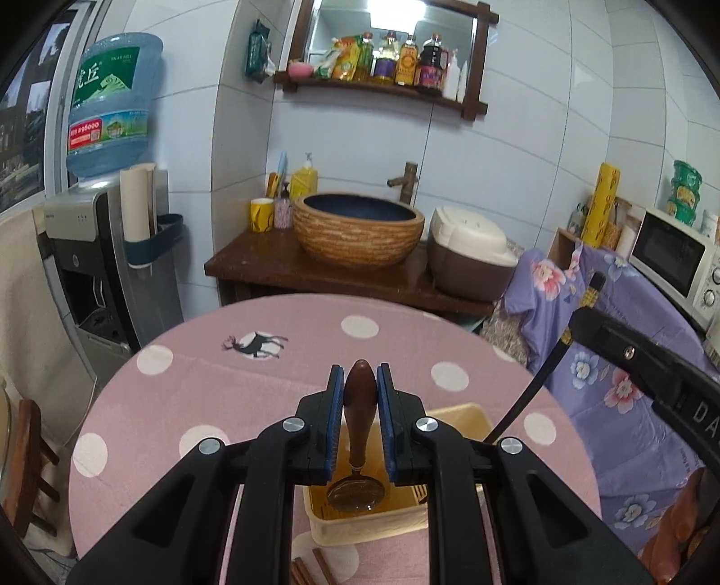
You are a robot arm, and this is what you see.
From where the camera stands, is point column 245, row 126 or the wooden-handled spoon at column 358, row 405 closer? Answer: the wooden-handled spoon at column 358, row 405
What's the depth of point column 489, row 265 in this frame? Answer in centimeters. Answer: approx. 59.1 centimeters
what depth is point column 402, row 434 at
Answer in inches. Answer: approx. 3.0 inches
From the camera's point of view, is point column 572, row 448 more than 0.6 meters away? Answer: no
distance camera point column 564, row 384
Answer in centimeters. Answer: approx. 67.5 centimeters
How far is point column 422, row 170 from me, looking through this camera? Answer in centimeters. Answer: approx. 93.4 centimeters
